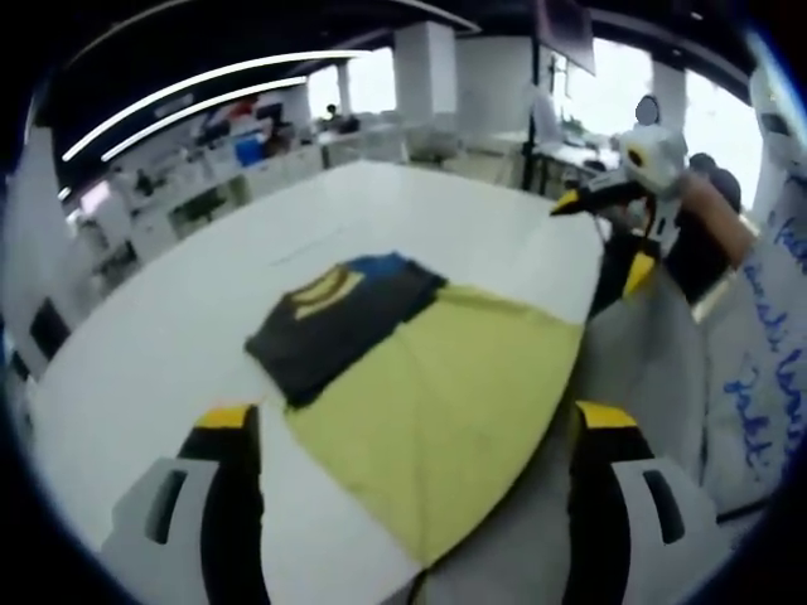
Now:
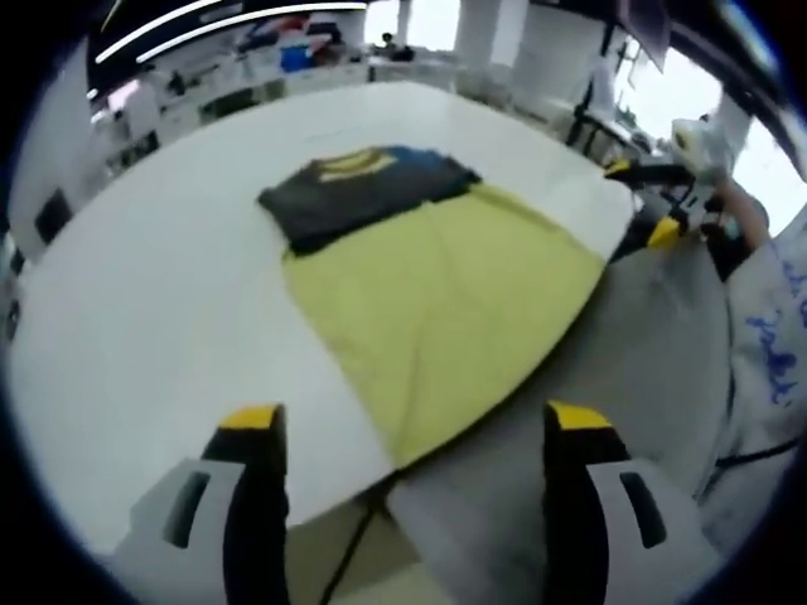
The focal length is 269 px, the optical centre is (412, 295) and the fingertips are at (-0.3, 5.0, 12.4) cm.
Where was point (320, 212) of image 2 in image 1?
[305, 358]
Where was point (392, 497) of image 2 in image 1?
[424, 593]
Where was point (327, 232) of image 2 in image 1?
[316, 384]
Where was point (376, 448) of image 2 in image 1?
[400, 555]
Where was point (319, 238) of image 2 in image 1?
[311, 391]
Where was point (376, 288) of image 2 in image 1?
[371, 429]
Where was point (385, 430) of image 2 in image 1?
[404, 538]
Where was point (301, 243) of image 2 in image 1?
[297, 396]
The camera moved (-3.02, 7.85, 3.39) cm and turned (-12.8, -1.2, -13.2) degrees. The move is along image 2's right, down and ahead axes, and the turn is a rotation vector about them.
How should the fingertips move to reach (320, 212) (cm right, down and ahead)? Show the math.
In image 1: (305, 358)
Lens distortion: too large to triangulate
Depth by eye ≈ 31.3 cm
Right of the camera ≈ -11.6 cm
Down from the camera ≈ -10.5 cm
Offset = (right, down, depth) - fingertips = (-11.6, -10.5, 31.3) - (-0.3, 5.0, 12.4) = (-11.3, -15.5, 18.9) cm
If I closed now, would that point be between the fingertips? no
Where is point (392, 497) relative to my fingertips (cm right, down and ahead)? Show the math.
In image 1: (424, 593)
Lens distortion: too large to triangulate
Depth by eye ≈ 15.4 cm
Right of the camera ≈ -1.5 cm
Down from the camera ≈ 14.7 cm
Offset = (right, down, depth) - fingertips = (-1.5, 14.7, 15.4) - (-0.3, 5.0, 12.4) = (-1.2, 9.7, 3.0) cm
If I closed now, would that point be between the fingertips? no
